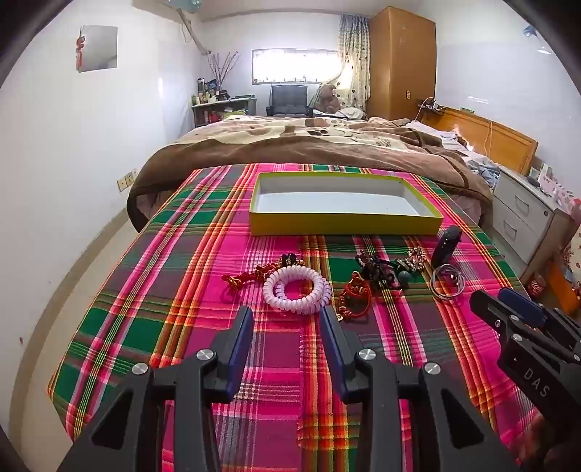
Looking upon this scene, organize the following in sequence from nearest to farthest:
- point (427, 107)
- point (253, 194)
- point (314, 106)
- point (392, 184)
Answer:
1. point (253, 194)
2. point (392, 184)
3. point (427, 107)
4. point (314, 106)

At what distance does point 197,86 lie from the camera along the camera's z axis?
2090 mm

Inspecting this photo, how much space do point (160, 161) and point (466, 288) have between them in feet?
3.31

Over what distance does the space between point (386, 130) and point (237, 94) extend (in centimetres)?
217.0

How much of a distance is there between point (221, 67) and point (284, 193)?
301.9 centimetres

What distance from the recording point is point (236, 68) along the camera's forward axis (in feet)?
6.96

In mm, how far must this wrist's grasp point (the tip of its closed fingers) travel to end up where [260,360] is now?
60

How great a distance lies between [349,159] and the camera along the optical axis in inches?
30.76

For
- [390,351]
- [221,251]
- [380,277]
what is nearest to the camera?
[390,351]

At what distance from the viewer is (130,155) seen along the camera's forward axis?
130.1 centimetres

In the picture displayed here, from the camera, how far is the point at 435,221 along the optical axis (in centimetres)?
27.0

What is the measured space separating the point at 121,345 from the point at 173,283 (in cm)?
9.1

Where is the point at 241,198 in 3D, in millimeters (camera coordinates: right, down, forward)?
(-80, -97, 371)

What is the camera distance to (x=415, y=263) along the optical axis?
0.24 m

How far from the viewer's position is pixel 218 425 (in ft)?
0.38

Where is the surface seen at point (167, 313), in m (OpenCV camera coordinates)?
(-0.117, 0.057, 0.188)

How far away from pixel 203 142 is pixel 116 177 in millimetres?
966

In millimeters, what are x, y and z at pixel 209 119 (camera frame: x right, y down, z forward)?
(-980, -1682, 2292)

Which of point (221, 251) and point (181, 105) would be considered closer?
point (221, 251)

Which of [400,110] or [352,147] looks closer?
[352,147]

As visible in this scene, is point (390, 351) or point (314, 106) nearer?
point (390, 351)

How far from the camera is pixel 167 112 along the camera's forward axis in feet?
5.40

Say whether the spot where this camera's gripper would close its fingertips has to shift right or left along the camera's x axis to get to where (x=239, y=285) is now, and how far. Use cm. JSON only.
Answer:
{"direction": "left", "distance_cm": 4.6}

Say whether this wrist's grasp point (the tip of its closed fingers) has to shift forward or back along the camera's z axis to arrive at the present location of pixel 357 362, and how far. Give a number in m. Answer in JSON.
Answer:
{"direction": "back", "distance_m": 0.057}

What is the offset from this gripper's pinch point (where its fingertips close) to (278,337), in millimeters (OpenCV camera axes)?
(-7, 34, 46)

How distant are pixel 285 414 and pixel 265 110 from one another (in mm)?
3108

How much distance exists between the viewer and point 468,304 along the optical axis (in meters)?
0.19
